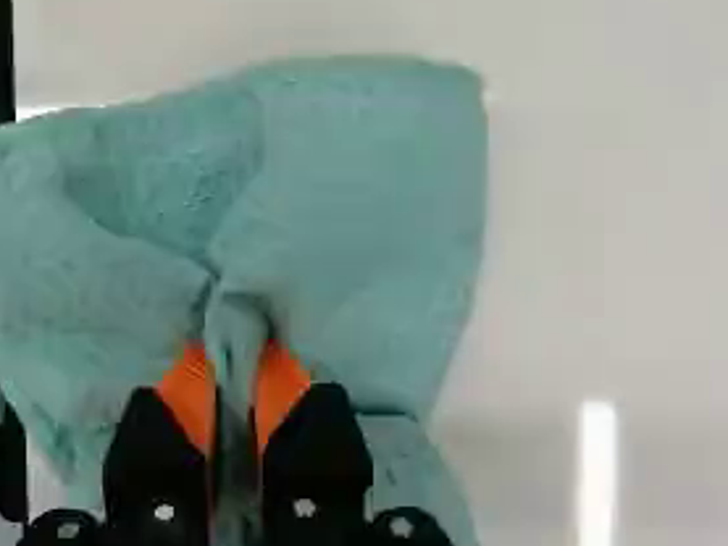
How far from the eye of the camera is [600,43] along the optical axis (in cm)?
21.4

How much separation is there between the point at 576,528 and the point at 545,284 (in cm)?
7.9

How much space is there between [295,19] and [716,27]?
0.131 m

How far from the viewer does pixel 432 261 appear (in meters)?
0.186

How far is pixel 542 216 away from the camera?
0.213 meters

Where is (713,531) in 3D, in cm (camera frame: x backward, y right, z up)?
(-22.7, 10.8, -8.2)

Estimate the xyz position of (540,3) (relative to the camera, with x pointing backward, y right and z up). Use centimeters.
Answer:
(-21.0, 5.4, 8.5)

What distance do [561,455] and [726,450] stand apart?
52mm

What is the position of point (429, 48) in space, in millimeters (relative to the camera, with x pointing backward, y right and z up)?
(-205, 20, 71)

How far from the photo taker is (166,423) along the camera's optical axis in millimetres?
140

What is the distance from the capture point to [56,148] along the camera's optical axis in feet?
0.517

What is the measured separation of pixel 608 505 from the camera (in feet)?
0.725

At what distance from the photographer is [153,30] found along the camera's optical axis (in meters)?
0.190

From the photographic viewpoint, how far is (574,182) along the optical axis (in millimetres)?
215

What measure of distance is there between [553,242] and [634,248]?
25 mm

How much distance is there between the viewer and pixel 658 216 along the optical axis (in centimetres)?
21.9

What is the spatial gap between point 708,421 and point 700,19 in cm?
12.6
